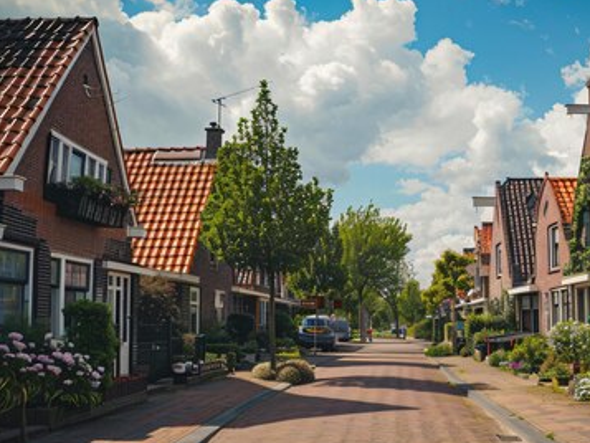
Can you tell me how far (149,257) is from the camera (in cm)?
2662

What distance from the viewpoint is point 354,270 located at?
6002 centimetres

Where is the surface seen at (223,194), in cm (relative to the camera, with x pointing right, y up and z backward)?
(-219, 85, -2358)

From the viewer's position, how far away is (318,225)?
23796 millimetres

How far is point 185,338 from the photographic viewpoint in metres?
22.0

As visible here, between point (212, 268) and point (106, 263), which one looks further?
point (212, 268)

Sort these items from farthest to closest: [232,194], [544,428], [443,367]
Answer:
1. [443,367]
2. [232,194]
3. [544,428]

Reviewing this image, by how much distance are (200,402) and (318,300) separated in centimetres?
2216

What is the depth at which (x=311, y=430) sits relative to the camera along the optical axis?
39.8 ft

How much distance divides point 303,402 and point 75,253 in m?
5.97

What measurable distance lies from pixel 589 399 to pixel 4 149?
1277 cm

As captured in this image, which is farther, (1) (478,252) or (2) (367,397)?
(1) (478,252)

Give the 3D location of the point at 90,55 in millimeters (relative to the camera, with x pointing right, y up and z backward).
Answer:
(-4623, 3778, -17618)

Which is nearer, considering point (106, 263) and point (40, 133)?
point (40, 133)

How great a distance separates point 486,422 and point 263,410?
182 inches

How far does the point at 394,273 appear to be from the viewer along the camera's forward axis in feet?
208

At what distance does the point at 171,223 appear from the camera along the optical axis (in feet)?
91.1

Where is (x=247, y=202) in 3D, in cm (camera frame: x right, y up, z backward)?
(-145, 58, -2308)

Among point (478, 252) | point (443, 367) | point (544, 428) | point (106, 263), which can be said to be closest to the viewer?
point (544, 428)

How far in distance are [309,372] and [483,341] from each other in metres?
13.8

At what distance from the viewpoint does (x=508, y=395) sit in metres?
17.1

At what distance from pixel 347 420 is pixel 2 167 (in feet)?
24.9

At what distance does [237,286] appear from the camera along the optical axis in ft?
114
